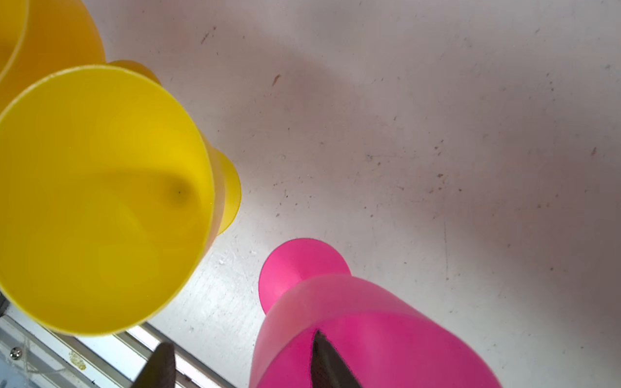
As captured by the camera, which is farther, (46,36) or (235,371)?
(235,371)

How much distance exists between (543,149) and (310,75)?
0.608 feet

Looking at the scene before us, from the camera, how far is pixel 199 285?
0.851 feet

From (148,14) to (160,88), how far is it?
0.208m

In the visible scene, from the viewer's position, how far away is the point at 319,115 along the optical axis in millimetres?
270

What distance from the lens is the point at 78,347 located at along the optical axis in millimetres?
247

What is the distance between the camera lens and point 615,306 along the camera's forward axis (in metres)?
0.305

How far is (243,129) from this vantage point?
0.858 feet

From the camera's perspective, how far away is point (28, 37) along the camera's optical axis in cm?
9.1

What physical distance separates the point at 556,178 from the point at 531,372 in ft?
0.453

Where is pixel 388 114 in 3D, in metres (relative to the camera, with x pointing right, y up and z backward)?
(0.059, 0.060, -0.278)

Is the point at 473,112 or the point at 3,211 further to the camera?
the point at 473,112

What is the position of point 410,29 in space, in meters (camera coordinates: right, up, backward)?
(0.077, 0.124, -0.280)

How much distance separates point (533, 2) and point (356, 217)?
0.209 m

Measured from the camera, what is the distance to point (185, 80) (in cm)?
25.4

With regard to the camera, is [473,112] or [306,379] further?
[473,112]

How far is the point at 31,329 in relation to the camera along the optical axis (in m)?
0.239
